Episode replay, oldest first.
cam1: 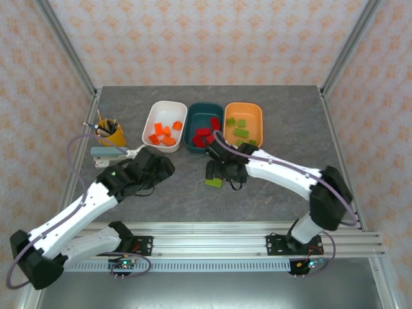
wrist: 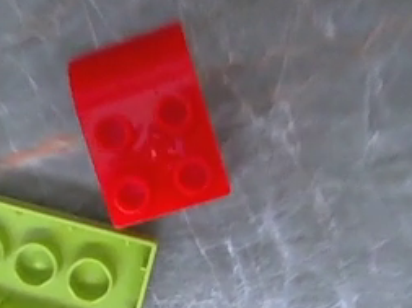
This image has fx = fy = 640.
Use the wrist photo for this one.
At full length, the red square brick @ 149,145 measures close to 0.047 m.
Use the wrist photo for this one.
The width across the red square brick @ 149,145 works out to 0.031 m.
